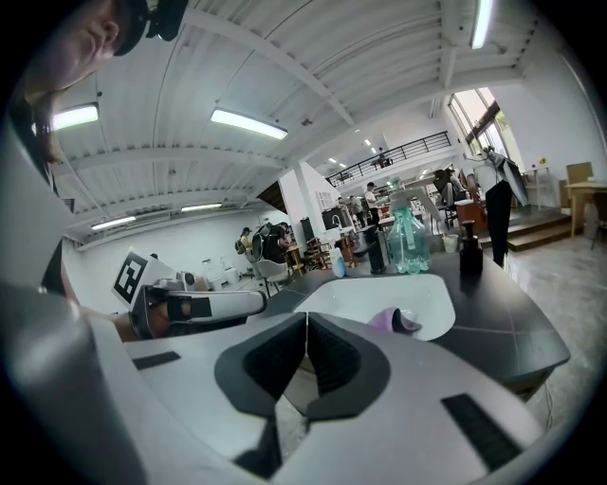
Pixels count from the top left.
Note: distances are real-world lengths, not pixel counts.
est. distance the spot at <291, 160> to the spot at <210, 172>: 1.9 m
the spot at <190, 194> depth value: 3.0 m
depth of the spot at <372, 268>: 0.5 m
